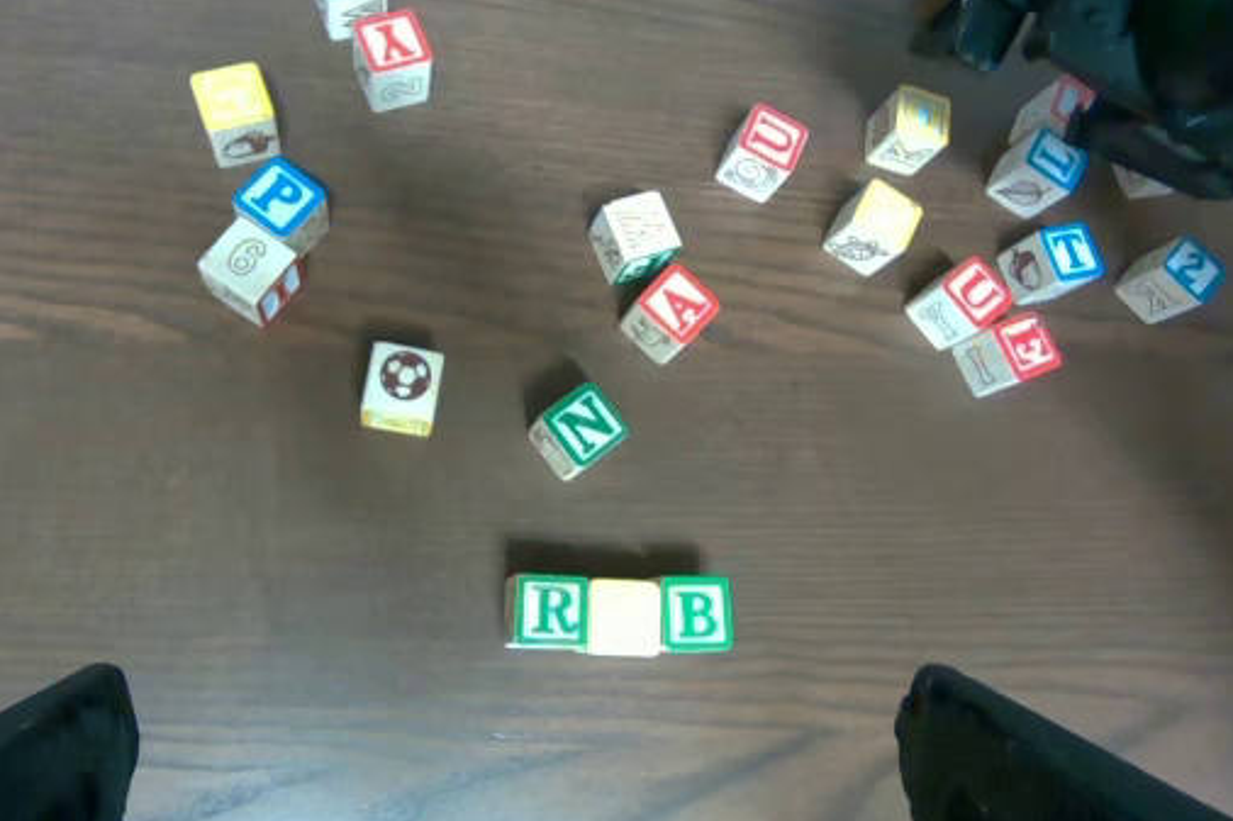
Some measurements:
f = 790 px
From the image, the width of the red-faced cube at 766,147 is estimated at 3.1 centimetres.
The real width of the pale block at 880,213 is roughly 3.7 centimetres.
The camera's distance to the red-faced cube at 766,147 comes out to 38.8 centimetres.
